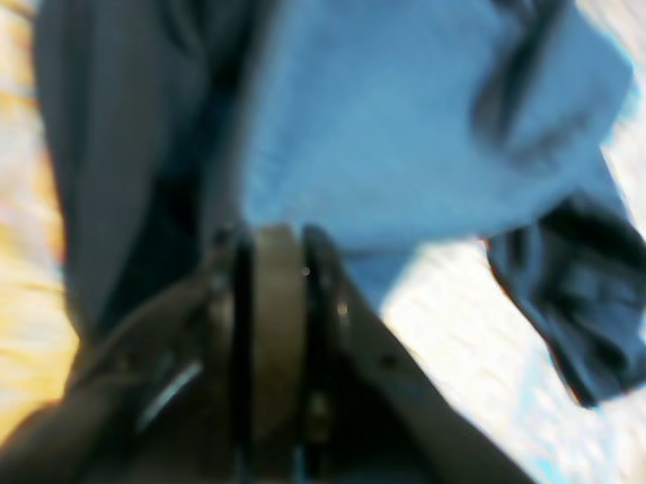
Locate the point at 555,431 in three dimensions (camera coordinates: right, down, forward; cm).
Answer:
(12.5, 10.4, 33.5)

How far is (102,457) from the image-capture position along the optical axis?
65mm

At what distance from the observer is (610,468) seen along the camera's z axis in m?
0.351

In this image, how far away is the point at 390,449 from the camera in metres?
0.076

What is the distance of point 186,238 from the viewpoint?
0.223 metres

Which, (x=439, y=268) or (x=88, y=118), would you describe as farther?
(x=439, y=268)

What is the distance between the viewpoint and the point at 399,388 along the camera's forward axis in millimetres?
80

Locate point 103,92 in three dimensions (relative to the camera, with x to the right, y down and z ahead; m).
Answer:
(-0.082, -0.055, 0.228)

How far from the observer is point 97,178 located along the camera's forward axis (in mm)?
217

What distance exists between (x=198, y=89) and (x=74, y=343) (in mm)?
112

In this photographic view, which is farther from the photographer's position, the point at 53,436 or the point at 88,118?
the point at 88,118

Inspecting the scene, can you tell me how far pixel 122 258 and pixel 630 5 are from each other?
0.613m

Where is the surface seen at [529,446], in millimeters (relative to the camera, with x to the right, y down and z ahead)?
(106, 107, 318)

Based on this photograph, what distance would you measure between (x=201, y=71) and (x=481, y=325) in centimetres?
19.3

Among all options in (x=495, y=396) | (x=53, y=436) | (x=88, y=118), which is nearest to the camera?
(x=53, y=436)

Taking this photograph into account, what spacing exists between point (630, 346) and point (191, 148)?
299 millimetres

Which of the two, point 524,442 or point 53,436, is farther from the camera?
point 524,442

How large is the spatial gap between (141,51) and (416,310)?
172 mm

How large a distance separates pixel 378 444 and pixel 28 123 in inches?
7.75

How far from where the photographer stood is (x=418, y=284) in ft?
1.037

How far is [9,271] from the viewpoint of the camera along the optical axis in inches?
7.84

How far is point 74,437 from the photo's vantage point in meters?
0.068

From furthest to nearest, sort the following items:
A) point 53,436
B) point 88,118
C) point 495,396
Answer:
point 495,396
point 88,118
point 53,436
